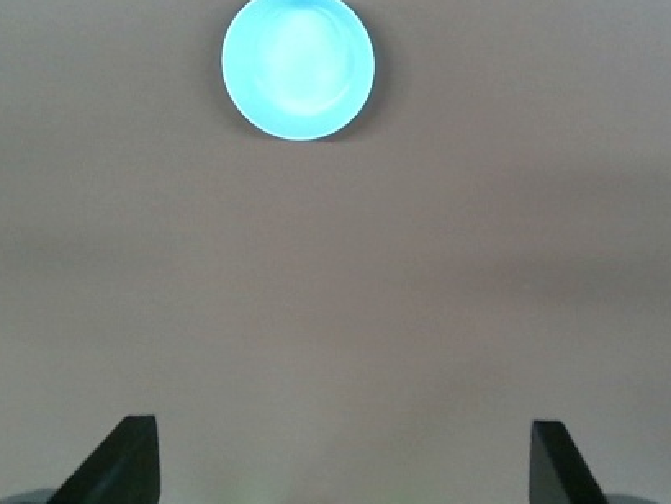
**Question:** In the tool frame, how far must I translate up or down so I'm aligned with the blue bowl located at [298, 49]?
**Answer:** up: 14.6 cm

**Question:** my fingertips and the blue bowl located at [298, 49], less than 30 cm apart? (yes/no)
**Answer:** no

